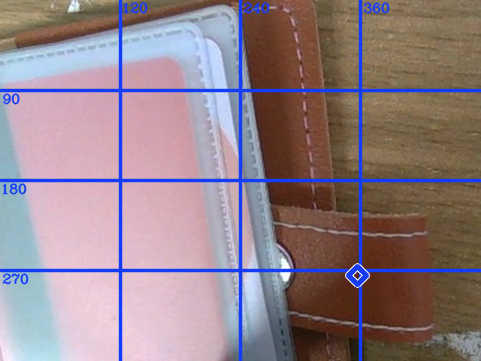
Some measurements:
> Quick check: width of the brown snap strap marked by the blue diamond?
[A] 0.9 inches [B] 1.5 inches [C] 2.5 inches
A
